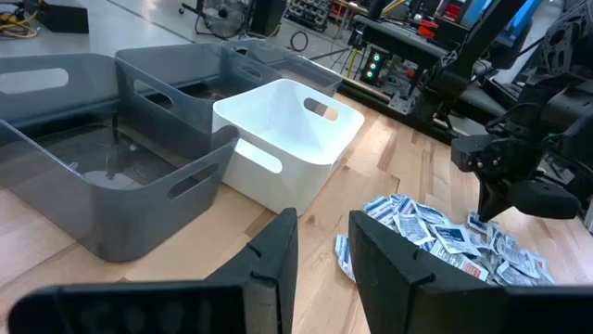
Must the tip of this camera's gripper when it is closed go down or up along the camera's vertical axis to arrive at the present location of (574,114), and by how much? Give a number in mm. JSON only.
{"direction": "up", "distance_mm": 75}

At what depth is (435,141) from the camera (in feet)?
2.342

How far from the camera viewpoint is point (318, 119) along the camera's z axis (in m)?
0.459

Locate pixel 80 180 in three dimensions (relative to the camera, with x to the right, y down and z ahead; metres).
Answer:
(-0.148, 0.009, 0.201)

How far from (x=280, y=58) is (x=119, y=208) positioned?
493 mm

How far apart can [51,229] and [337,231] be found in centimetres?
27.7

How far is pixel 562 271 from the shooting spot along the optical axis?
442mm

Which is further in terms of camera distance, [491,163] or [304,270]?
[491,163]

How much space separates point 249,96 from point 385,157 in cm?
30.6

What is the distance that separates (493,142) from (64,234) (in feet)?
1.542

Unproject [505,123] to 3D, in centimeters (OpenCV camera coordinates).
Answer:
(26.3, -5.5, 37.9)

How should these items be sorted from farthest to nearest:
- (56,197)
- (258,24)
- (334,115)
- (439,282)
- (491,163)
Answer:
1. (258,24)
2. (334,115)
3. (491,163)
4. (56,197)
5. (439,282)

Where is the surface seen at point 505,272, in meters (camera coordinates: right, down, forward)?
(0.253, 0.129, 0.363)

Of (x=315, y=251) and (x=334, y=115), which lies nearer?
(x=315, y=251)

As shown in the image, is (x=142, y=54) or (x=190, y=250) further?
(x=142, y=54)

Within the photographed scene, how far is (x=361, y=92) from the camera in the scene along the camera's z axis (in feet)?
2.726

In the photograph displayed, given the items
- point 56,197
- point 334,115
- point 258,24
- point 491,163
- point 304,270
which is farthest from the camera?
point 258,24

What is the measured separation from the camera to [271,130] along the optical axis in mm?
473

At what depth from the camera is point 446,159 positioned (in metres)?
0.650

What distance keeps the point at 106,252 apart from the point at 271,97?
283 millimetres

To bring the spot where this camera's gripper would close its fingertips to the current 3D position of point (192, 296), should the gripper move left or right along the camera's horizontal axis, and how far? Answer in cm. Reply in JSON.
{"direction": "left", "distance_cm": 2.3}

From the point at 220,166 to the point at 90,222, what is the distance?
0.117m

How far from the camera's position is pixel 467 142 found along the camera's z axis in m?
0.407

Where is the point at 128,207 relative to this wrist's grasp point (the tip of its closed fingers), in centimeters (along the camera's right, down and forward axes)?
(-13.2, 1.0, 10.3)

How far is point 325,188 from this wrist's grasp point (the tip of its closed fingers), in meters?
0.309

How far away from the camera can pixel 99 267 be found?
0.788 ft

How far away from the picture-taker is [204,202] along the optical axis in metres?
0.303
